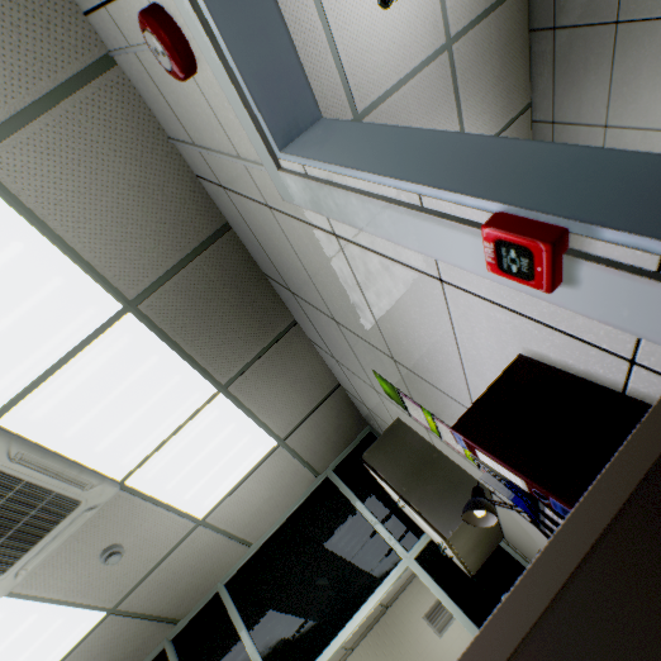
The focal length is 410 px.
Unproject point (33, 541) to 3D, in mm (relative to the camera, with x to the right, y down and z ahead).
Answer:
(-1973, 1403, 2672)

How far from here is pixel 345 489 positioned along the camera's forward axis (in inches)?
170

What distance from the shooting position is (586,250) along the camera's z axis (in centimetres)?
70

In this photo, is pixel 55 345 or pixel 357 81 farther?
pixel 357 81

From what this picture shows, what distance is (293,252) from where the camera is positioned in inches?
80.2

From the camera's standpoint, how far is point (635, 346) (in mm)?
777

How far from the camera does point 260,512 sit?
4150 millimetres

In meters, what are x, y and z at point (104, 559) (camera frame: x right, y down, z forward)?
(-1.75, 1.78, 3.12)

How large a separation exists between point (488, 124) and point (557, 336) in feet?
11.6

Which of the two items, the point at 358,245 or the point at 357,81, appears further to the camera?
the point at 357,81

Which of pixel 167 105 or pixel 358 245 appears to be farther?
pixel 167 105

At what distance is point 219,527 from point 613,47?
17.4 feet

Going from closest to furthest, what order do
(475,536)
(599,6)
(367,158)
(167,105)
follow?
(367,158) → (167,105) → (475,536) → (599,6)

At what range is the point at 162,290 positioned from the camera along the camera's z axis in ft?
8.42

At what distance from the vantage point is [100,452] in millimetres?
2776

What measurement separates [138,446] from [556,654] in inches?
117

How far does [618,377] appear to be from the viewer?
877 millimetres

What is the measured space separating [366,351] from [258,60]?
1526 millimetres

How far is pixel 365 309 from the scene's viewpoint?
183cm

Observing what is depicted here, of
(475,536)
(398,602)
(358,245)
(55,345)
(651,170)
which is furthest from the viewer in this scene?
(398,602)

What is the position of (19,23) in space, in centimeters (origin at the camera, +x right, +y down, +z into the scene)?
(-131, -129, 172)

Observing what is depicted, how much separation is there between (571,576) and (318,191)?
1131mm

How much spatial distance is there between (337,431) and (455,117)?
3195 millimetres
